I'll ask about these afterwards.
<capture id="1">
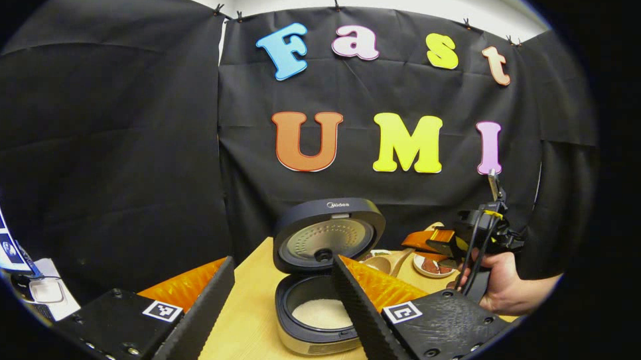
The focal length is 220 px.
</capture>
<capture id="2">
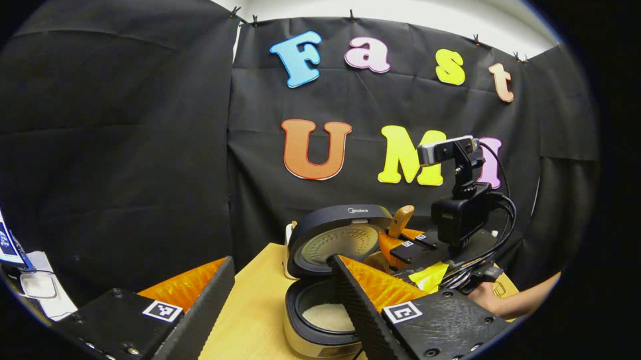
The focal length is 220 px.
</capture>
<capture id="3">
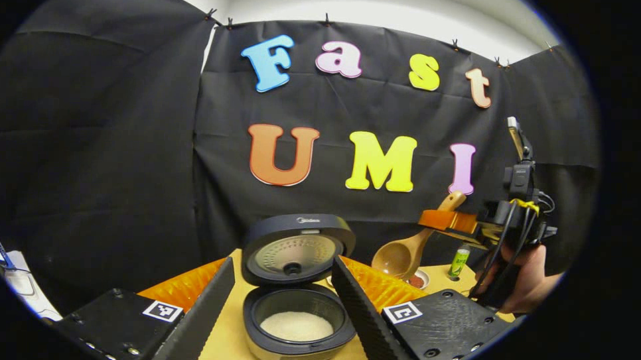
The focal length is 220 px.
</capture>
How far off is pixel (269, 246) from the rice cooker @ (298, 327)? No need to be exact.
27 cm.
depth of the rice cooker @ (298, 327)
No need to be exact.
39 cm.
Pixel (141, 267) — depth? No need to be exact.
57 cm.
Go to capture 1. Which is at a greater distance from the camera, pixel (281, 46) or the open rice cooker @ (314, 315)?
Pixel (281, 46).
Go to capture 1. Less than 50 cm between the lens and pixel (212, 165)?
No.
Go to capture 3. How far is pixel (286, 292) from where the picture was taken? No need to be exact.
42 cm.
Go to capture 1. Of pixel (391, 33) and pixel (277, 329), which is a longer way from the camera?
Pixel (391, 33).
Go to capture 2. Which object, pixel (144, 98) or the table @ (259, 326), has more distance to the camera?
Pixel (144, 98).
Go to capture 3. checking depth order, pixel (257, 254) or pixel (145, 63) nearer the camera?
Pixel (257, 254).
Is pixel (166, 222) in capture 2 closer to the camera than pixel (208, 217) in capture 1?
Yes.
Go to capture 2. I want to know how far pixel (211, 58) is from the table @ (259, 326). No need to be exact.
118 cm.
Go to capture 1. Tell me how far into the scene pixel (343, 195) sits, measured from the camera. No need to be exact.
95 cm.
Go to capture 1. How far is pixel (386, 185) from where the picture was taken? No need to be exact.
92 cm.
